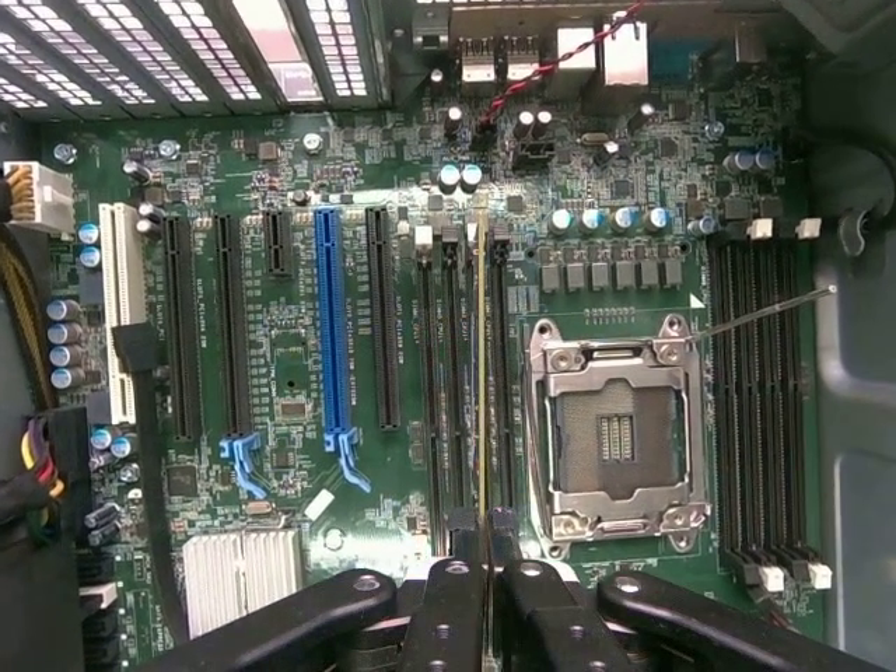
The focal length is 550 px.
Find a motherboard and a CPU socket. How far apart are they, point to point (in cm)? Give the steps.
Motherboard: pixel (417, 318), depth ≈ 23.1 cm
CPU socket: pixel (613, 406), depth ≈ 23.3 cm
Gap in the image plane ≈ 9.1 cm
Depth gap = 23.3 − 23.1 = 0.2 cm
Distance = √(gap in the image plane² + depth gap²) = √(9.1² + 0.2²) = 9.1 cm
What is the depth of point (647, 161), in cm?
23.5
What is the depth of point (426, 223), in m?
0.230
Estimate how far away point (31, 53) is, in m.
0.173
